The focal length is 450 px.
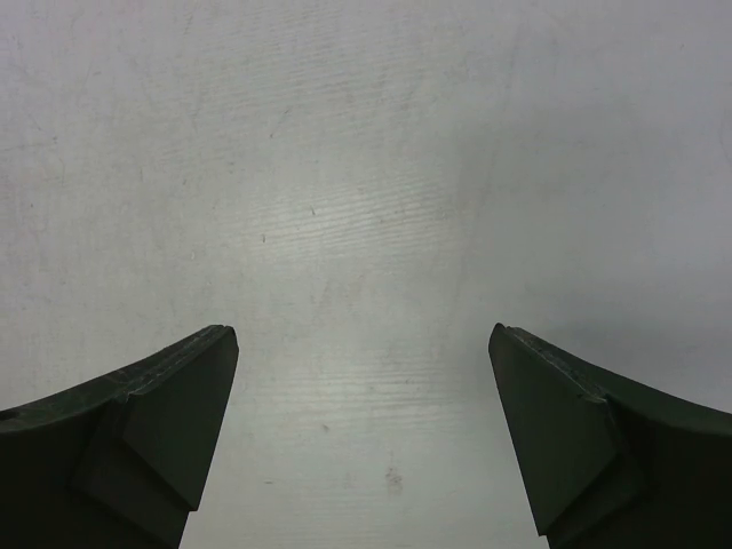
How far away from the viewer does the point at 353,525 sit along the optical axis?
29.4 cm

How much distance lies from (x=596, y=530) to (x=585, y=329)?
0.637ft

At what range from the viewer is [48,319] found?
341 millimetres

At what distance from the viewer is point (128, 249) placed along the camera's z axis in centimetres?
32.3

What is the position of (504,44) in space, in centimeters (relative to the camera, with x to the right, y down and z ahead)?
(8.3, -13.5, 26.2)

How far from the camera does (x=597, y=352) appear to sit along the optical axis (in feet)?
0.84

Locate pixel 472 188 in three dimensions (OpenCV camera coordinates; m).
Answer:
(0.065, -0.051, 0.269)

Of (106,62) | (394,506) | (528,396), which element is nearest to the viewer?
(528,396)

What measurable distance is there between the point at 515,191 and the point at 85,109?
0.31 m

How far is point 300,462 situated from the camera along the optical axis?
0.985 feet

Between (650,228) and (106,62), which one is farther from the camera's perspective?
(106,62)

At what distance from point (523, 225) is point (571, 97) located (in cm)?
7.7

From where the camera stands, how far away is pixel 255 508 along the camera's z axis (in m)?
0.31

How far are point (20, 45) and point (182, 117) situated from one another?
0.502 feet

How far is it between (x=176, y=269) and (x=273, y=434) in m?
0.13

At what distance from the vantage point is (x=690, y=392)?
0.812ft

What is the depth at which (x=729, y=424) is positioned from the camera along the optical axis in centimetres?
7.0

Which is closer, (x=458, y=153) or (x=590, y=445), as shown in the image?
(x=590, y=445)

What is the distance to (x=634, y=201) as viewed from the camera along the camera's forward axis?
0.25 metres

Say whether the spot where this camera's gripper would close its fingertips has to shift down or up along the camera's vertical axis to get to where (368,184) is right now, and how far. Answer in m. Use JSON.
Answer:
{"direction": "up", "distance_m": 0.074}

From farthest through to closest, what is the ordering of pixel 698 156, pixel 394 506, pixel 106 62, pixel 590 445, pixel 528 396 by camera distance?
pixel 106 62 → pixel 394 506 → pixel 698 156 → pixel 528 396 → pixel 590 445

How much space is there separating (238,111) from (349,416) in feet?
0.71

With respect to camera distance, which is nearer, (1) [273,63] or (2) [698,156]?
(2) [698,156]

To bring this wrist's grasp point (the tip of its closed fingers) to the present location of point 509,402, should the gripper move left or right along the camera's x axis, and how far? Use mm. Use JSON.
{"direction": "right", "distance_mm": 46}

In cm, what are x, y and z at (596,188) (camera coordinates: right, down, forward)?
(13.2, -4.8, 25.4)

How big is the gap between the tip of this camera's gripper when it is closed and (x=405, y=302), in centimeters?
13.4

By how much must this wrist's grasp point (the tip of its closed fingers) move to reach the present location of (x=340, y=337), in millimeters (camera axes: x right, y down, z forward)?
(-12, 23, 141)
